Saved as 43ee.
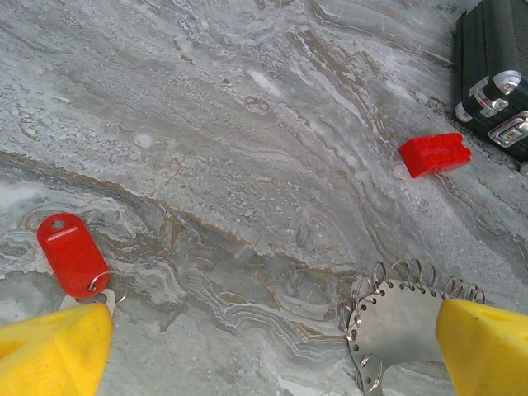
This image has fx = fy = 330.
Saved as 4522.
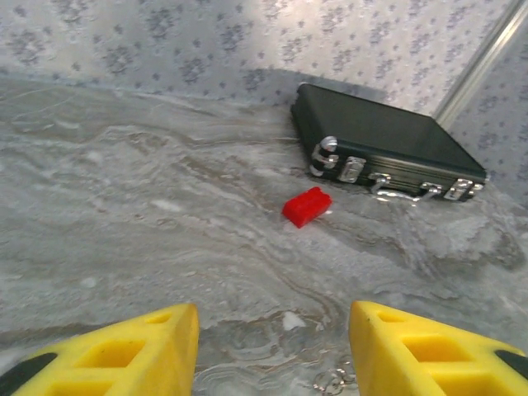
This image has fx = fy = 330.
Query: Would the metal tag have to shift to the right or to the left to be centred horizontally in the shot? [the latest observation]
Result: left
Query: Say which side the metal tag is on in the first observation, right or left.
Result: left
